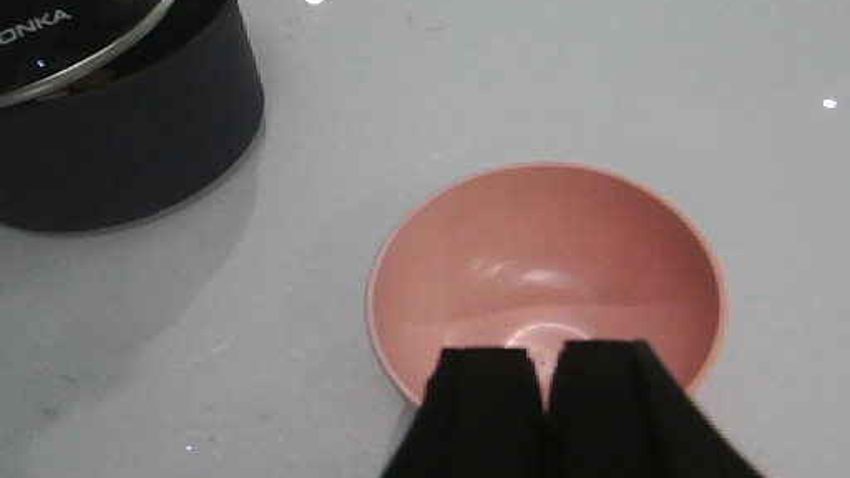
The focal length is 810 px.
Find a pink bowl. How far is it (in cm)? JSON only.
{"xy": [528, 256], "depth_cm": 39.3}
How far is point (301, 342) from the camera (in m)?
0.374
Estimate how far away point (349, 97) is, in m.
0.495
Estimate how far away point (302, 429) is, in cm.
34.4
